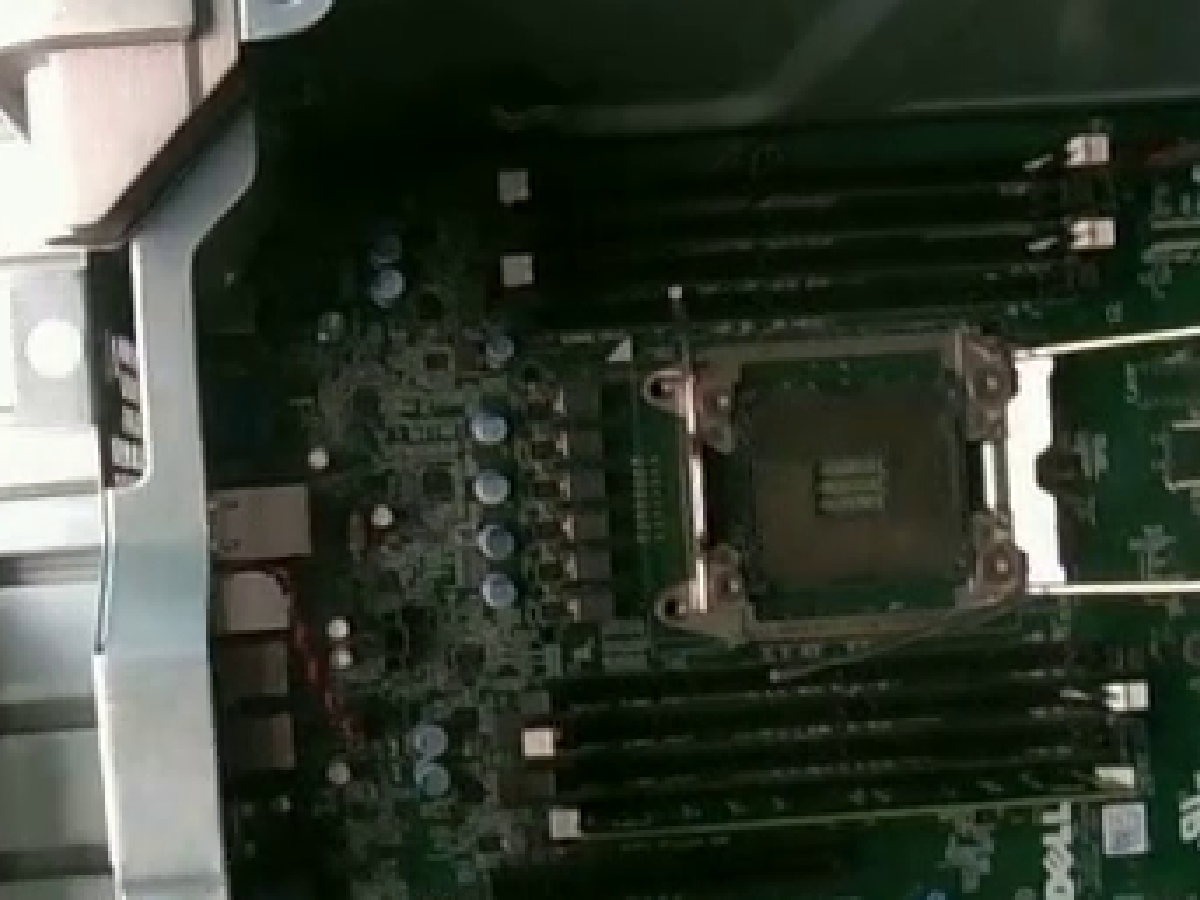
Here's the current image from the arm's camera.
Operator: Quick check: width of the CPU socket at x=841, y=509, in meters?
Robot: My estimate is 0.081 meters.
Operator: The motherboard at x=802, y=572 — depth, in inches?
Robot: Depth: 13.8 inches.
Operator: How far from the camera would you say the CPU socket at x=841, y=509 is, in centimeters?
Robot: Looks like 35.1 centimeters.
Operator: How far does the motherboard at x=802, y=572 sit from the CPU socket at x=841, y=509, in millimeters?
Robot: 19 millimeters or so.
